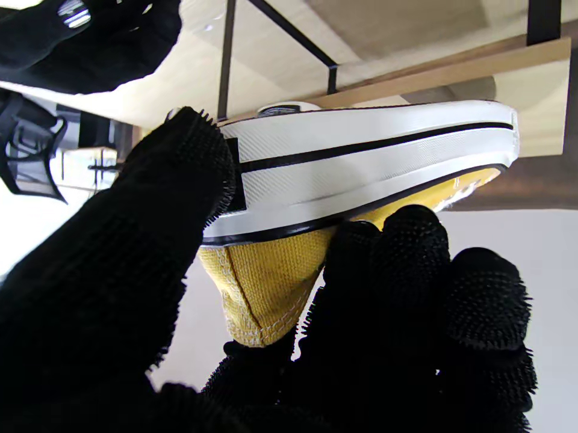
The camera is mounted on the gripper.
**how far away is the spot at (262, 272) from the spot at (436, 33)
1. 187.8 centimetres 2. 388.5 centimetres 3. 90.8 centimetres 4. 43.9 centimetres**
4

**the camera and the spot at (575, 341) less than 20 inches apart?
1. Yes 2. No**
1

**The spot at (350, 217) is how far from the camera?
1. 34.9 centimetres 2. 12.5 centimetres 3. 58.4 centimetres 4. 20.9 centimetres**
2

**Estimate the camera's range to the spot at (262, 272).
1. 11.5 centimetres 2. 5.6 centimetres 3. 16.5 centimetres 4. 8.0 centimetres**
1

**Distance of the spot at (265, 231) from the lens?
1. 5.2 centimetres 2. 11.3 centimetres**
2

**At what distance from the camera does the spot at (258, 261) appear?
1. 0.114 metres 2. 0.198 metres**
1

